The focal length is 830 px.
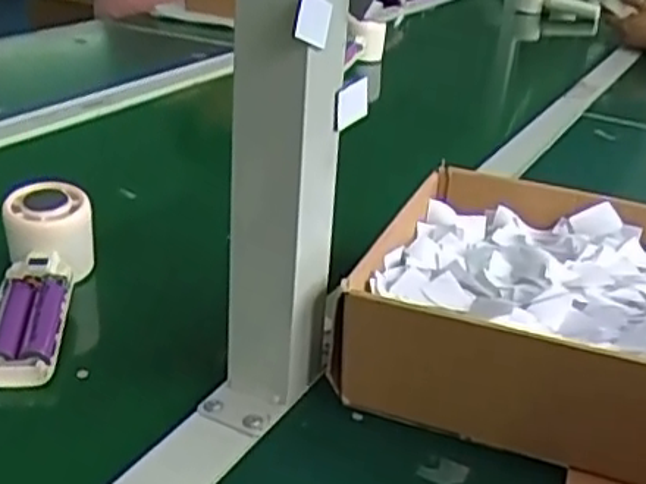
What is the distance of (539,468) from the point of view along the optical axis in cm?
41.9

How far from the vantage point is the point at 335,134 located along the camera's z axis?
41.5 centimetres

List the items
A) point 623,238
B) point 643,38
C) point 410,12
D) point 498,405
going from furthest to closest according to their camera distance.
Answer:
point 410,12 → point 643,38 → point 623,238 → point 498,405

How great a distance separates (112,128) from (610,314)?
633 mm

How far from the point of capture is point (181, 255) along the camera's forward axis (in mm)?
986

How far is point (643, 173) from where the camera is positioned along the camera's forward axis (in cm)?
107.2

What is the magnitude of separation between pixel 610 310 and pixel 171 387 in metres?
0.250

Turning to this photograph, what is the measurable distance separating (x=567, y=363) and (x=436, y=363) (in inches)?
2.52

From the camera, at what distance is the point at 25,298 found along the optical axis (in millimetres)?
499

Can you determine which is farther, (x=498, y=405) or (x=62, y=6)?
(x=62, y=6)

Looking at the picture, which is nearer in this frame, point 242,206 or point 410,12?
point 242,206

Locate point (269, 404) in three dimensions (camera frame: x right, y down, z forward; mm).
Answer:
(-29, 88, 447)

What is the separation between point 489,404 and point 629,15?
3.828ft

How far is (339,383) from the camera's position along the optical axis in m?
0.451

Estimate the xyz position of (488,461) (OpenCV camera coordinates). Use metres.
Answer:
(0.085, 0.113, 0.426)

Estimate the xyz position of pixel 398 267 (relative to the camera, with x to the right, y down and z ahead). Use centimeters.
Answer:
(4.4, 1.5, 48.5)

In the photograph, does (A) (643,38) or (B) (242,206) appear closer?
(B) (242,206)

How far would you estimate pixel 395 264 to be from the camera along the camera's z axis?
1.636ft

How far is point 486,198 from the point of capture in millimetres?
579

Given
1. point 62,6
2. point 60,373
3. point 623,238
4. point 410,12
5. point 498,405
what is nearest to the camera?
point 498,405

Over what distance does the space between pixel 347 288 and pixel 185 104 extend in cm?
55.2

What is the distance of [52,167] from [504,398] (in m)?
0.668

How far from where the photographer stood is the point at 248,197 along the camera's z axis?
421 millimetres
